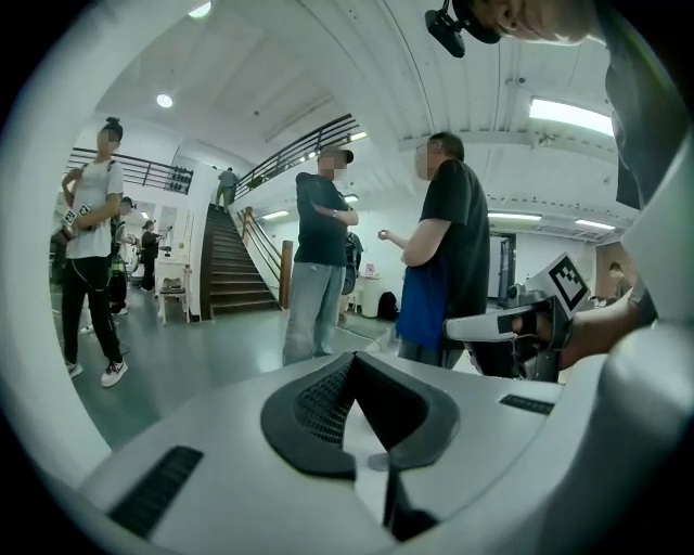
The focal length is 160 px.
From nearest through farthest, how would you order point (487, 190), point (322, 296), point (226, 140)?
point (322, 296), point (487, 190), point (226, 140)

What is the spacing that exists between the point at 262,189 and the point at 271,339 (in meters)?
3.632

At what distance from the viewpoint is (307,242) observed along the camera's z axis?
0.935 meters

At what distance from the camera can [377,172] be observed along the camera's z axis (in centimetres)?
262.9

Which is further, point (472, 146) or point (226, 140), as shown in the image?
point (226, 140)

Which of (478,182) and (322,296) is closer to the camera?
(478,182)

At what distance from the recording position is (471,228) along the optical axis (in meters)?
0.456

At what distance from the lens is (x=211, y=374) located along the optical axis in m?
0.873

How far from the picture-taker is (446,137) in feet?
1.702

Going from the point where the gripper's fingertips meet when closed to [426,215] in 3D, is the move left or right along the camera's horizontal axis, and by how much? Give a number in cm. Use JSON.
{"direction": "right", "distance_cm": 23.9}

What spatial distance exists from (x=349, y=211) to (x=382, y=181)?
240.7cm

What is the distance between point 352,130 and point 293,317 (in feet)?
11.003

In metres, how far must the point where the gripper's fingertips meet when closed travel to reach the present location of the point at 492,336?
0.143

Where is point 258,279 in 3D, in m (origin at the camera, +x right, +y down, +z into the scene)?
(-1.891, 0.106, 3.175)

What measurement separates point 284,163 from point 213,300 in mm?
3405

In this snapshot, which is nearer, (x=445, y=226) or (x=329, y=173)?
(x=445, y=226)

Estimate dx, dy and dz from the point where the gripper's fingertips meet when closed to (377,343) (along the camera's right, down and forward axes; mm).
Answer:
(348, 803, 1812)

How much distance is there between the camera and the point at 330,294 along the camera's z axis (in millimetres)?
1066

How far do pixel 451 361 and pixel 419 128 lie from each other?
239.6 cm

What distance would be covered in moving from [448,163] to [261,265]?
3780 mm

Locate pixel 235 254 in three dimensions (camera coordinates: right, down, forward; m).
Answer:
(-2.575, -0.453, 3.287)

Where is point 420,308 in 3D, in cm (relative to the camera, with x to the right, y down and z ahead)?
(24.6, 11.9, 53.4)

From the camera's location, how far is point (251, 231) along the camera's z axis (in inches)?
152.28

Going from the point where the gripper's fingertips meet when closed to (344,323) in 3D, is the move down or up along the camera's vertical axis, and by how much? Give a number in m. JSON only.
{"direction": "down", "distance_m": 0.733}

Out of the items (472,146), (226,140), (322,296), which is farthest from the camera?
(226,140)

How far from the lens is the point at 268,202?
3914 millimetres

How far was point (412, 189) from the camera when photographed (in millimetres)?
2727
